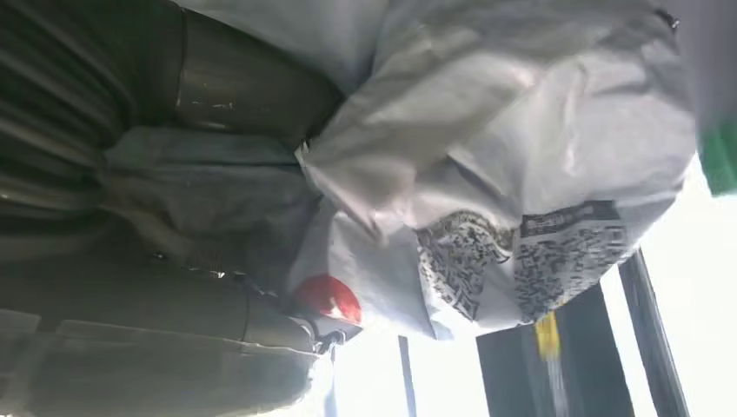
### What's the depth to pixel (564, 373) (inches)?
15.3 in

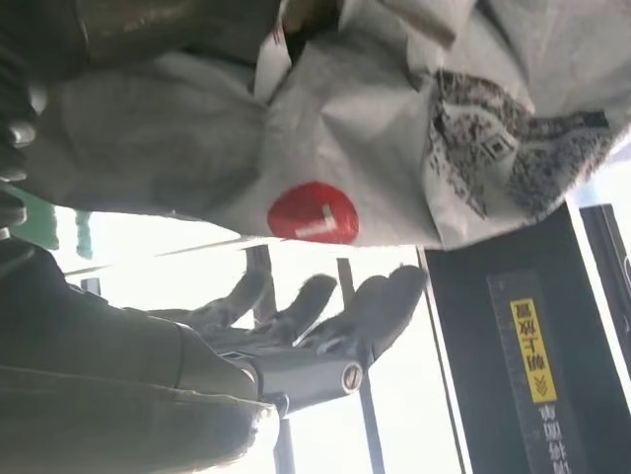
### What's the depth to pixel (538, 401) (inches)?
14.9 in

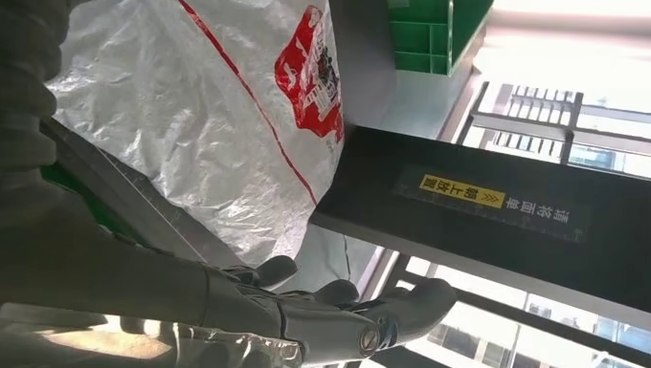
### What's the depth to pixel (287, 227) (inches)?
14.4 in

